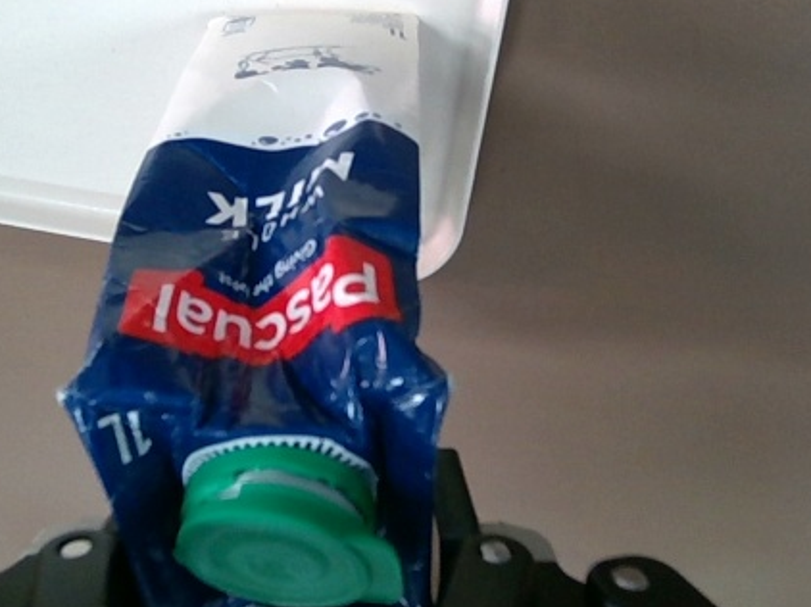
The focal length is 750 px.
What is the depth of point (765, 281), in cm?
29.8
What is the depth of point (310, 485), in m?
0.11
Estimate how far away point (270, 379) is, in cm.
11.6
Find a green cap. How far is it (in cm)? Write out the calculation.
Position in the image: (289, 523)
Edge pixels: (180, 522), (374, 530)
Apparent span = sqrt((374 - 180)**2 + (530 - 522)**2) = 194 px
Actual span ~ 2.9 cm
Distance = focal length * actual span / apparent span = 750 * 2.9 / 194 = 11.2 cm
